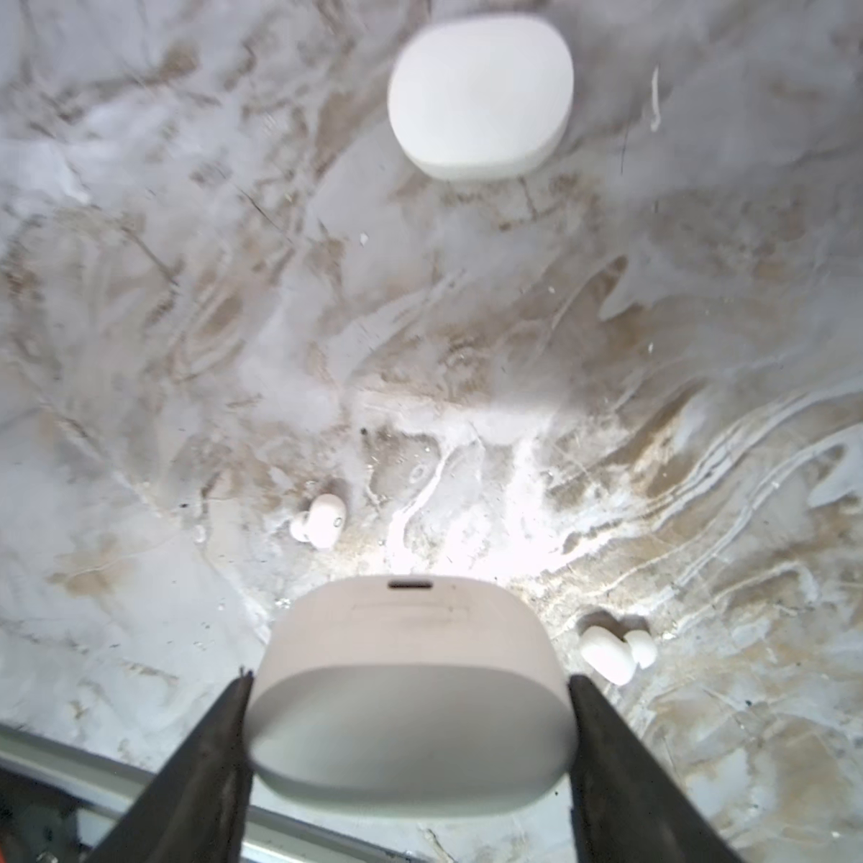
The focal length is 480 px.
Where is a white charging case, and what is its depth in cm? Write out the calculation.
Pixel: (409, 714)
Edge pixels: (251, 696), (568, 696)
Apparent span = 568 - 251 = 317 px
Physical span: about 5.4 cm
Distance from the camera = focal length * physical span / apparent span = 480 * 5.4 / 317 = 8.2 cm
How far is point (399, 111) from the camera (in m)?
0.162
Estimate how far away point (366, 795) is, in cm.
8.3
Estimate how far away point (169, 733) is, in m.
0.260
